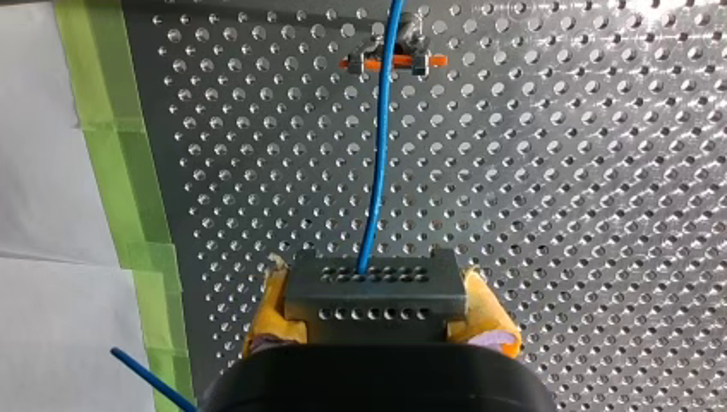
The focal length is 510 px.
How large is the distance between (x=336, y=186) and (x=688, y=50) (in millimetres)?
247

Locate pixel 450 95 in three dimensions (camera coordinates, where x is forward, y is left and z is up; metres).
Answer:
(0.351, -0.057, 0.085)

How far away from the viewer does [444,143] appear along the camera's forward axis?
365 mm

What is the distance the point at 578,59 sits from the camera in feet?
1.09

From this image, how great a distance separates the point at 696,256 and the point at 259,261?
0.33 metres

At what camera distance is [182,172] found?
1.298ft

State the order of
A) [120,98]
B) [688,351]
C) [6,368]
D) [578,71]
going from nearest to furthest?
[578,71], [120,98], [688,351], [6,368]

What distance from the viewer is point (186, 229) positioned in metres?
0.42

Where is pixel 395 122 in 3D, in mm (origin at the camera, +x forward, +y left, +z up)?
(363, -21, 69)

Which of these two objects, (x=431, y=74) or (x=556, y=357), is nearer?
(x=431, y=74)

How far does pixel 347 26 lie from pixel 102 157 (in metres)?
0.21

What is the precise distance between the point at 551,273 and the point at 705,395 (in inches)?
7.01

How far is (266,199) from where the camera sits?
398mm

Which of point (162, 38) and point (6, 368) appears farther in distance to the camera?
point (6, 368)

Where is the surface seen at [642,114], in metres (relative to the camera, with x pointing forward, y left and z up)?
(0.344, -0.183, 0.070)

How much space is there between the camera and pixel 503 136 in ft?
1.18

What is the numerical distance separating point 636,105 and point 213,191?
0.31 metres

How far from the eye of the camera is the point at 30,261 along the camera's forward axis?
44.7cm

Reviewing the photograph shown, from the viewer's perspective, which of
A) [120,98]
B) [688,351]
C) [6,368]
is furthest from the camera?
[6,368]

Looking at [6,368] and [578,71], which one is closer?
[578,71]

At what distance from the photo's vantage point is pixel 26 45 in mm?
367

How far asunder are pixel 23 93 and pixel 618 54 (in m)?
0.42

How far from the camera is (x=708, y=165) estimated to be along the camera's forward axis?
1.158 feet
